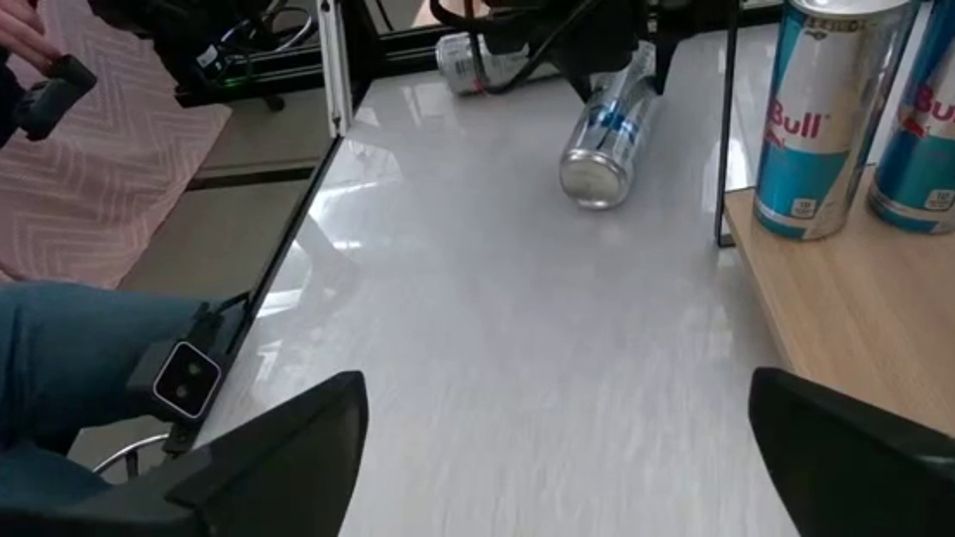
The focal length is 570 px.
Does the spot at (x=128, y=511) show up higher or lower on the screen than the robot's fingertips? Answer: The spot at (x=128, y=511) is lower in the 2D image.
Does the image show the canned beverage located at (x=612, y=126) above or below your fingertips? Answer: The canned beverage located at (x=612, y=126) appears above the fingertips in the image.
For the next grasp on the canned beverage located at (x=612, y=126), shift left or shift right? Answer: Right for the canned beverage located at (x=612, y=126).
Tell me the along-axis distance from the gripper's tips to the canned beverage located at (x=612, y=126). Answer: Around 0.355 m to go.
